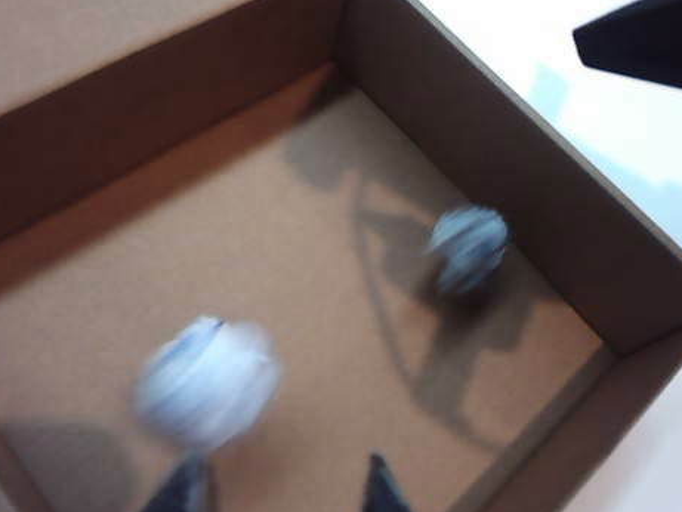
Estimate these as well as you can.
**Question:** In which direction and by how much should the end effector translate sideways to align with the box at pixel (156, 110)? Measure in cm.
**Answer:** Left: 6.8 cm

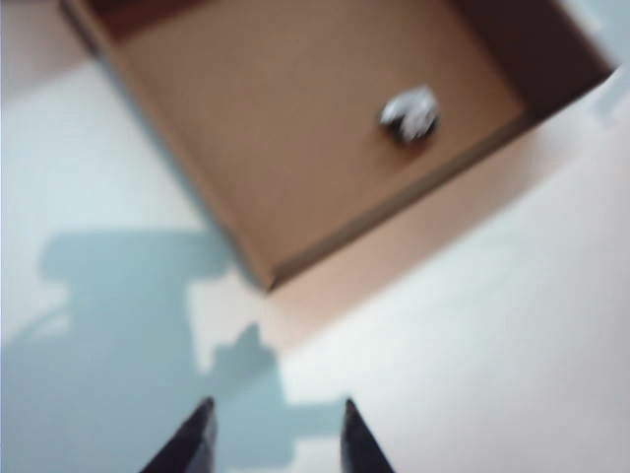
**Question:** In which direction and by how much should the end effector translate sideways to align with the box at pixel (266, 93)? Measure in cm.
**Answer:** Left: 2.6 cm

